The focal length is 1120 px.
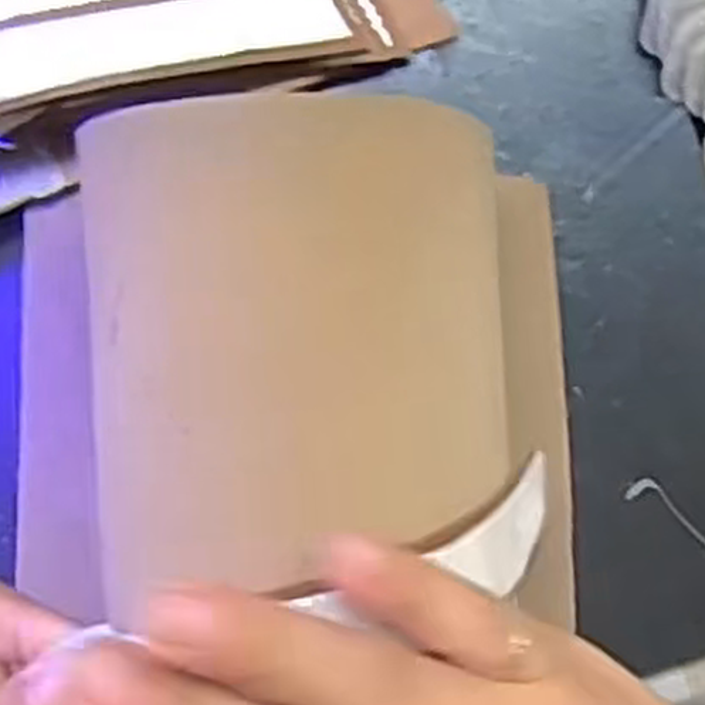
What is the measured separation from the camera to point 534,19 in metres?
0.353

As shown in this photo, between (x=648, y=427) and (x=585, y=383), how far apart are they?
0.98 inches

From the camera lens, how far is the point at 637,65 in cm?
35.2

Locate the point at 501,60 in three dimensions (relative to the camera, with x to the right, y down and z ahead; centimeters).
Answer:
(4.8, -9.4, 35.3)

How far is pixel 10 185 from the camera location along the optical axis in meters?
0.337

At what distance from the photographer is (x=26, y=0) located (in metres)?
0.309

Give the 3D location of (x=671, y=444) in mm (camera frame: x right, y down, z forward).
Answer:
(101, 29, 352)

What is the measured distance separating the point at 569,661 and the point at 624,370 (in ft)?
0.435

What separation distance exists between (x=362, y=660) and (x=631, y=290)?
178mm

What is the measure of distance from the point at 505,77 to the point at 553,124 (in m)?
0.022

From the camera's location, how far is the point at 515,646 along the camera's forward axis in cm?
22.8

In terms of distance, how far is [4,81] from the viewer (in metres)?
0.304

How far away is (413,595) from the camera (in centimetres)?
22.0

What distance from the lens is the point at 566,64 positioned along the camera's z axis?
353mm

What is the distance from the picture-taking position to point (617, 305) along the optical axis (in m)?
0.350

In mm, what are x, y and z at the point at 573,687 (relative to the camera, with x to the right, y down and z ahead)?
(45, 68, 233)
